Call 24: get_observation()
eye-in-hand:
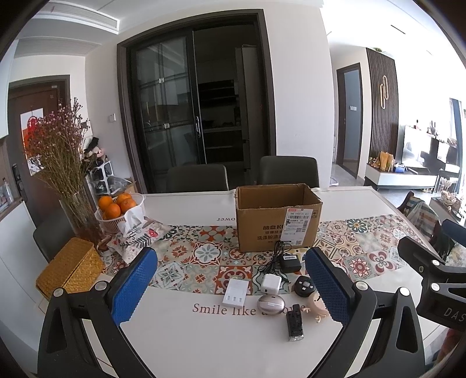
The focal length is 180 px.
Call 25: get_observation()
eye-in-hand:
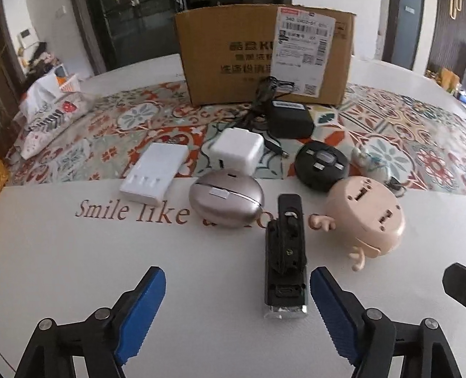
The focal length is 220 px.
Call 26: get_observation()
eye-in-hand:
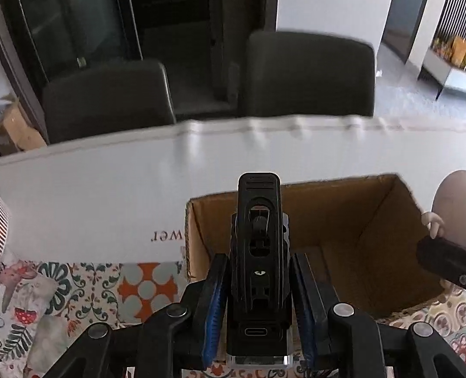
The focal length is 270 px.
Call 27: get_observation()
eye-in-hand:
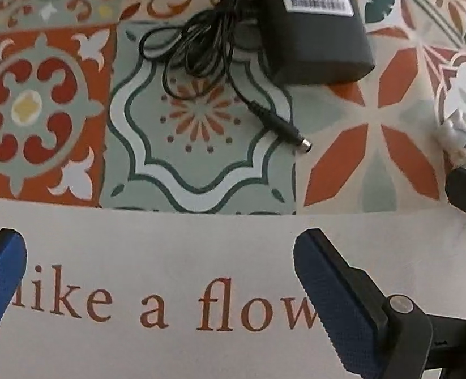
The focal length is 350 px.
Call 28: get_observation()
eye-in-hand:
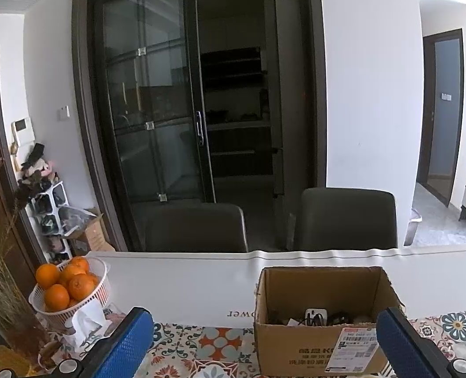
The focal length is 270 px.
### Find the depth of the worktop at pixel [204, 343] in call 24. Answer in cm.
Roughly 27.9 cm from the viewpoint.

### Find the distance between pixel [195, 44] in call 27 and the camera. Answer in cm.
It's roughly 15.5 cm from the lens.

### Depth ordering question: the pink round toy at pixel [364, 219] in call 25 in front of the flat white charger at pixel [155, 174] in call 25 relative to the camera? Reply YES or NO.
YES

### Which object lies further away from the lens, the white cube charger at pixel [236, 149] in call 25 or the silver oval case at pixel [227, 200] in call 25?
The white cube charger is the farther one.

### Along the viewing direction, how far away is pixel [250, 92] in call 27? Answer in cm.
About 16.9 cm.

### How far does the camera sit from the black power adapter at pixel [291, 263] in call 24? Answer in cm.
I'd estimate 42.9 cm.

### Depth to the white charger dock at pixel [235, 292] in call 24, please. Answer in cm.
38.0 cm.

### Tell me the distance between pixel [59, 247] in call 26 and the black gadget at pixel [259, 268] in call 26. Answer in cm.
It comes to 44.4 cm.

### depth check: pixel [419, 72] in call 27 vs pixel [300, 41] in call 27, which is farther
Probably pixel [419, 72] in call 27.

